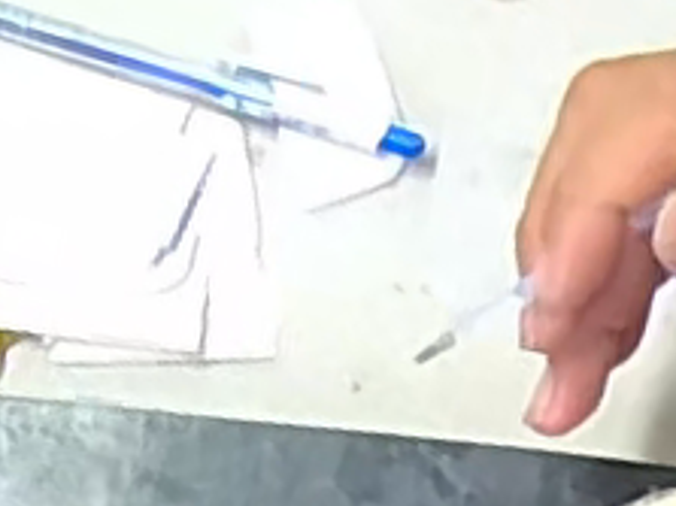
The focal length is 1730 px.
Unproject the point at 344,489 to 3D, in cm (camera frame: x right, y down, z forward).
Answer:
(0.1, 5.1, 37.5)

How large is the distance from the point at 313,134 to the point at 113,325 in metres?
0.066

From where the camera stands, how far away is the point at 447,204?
1.355ft

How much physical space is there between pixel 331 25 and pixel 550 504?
132 millimetres

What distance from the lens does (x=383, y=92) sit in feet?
1.376

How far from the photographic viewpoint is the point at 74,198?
421mm

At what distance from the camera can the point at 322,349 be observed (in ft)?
1.331

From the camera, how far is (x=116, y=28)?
43.1cm

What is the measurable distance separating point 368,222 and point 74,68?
8.3 cm

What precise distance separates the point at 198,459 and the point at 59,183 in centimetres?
8.5

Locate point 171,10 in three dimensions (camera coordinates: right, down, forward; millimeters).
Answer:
(-41, -59, 431)

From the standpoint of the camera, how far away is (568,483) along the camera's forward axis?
37.1 centimetres

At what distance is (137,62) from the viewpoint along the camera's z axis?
16.90 inches

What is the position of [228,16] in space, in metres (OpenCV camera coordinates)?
(-0.026, -0.057, 0.428)

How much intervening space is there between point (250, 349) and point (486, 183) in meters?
0.069

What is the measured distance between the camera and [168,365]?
406 millimetres

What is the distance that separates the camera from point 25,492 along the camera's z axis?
0.379m
